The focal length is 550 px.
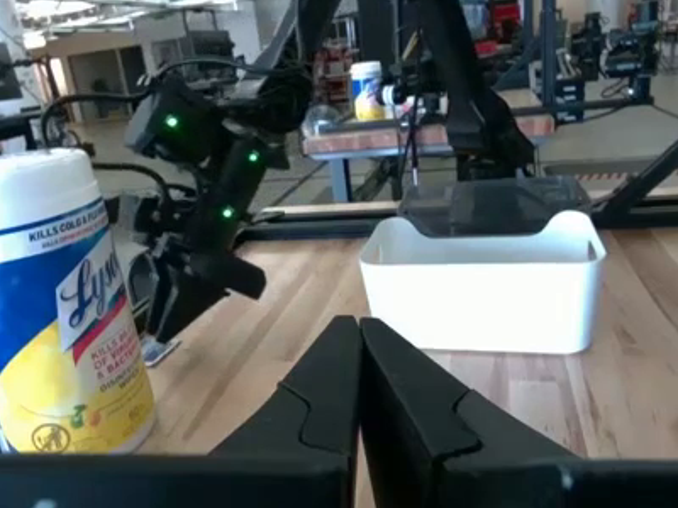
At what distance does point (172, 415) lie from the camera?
42.6cm

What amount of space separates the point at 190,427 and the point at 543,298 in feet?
0.930

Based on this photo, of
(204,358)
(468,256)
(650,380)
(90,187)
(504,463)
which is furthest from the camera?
(468,256)

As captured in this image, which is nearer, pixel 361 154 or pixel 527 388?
pixel 527 388

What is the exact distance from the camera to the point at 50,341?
1.080 feet

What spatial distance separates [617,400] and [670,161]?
387mm

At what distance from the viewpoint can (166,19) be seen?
4.505m

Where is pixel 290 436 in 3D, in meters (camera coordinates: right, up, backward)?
(-0.005, -0.020, -0.061)

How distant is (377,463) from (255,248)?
0.717 meters

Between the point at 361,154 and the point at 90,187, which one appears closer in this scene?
the point at 90,187

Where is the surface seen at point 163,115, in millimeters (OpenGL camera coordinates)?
(-152, 119, -467)

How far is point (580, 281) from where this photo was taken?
409 mm

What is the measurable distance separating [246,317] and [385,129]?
51.49 inches

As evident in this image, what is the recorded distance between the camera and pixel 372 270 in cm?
44.9

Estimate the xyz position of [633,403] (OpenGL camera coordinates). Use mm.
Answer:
(199, -102, -379)

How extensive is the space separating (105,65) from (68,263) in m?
4.879

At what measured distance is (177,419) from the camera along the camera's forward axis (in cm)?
42.0

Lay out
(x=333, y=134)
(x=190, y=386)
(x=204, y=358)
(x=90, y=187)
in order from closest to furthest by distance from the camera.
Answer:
(x=90, y=187)
(x=190, y=386)
(x=204, y=358)
(x=333, y=134)

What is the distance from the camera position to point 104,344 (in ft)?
1.169

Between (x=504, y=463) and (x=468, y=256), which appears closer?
(x=504, y=463)

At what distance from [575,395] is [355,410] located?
376 millimetres

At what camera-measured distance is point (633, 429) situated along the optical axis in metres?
0.356

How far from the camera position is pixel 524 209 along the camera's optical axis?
1.967 feet
